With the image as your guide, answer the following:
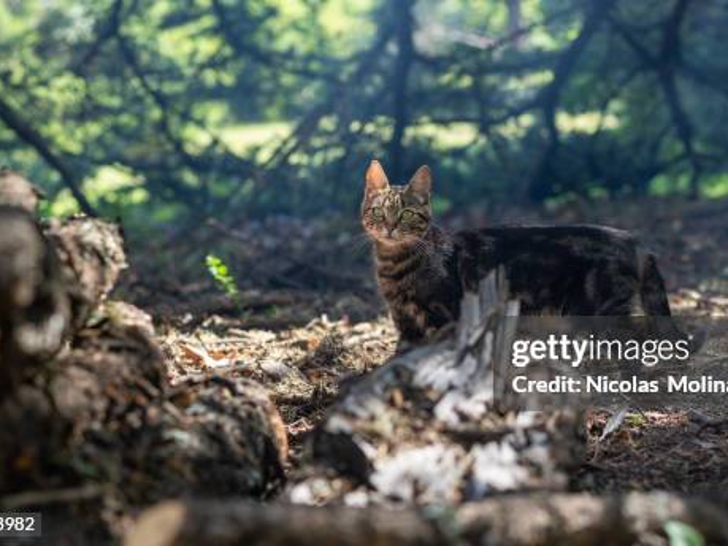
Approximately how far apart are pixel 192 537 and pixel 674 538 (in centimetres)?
101

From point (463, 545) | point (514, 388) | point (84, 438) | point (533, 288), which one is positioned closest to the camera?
point (463, 545)

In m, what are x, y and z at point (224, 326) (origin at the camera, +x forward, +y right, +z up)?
(5.14, -0.76, -0.29)

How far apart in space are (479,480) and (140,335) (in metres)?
1.02

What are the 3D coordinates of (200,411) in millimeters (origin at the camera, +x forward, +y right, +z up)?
(2607, -449, -382)

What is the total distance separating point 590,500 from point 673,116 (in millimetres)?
6908

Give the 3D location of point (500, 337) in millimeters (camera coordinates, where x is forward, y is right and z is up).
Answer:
(2686, 392, -185)

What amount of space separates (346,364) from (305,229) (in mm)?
3833

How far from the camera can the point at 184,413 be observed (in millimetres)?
2589

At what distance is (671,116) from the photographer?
8.38m

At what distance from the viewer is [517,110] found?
27.5 feet

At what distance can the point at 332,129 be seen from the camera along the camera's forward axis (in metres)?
8.15

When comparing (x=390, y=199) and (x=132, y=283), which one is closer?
(x=390, y=199)

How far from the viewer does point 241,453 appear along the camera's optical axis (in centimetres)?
253

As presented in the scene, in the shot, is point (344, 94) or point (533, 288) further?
point (344, 94)

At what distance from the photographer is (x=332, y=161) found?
8.17 metres

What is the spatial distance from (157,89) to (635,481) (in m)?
6.01

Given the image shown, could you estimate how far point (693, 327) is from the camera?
4768mm

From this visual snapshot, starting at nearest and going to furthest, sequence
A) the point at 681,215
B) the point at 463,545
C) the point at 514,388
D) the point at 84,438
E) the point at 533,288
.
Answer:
the point at 463,545 < the point at 84,438 < the point at 514,388 < the point at 533,288 < the point at 681,215

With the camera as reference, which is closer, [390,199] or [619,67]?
[390,199]

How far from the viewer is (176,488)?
7.71ft

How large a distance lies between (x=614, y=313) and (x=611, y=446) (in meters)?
1.20

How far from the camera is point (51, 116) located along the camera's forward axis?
7.82 metres
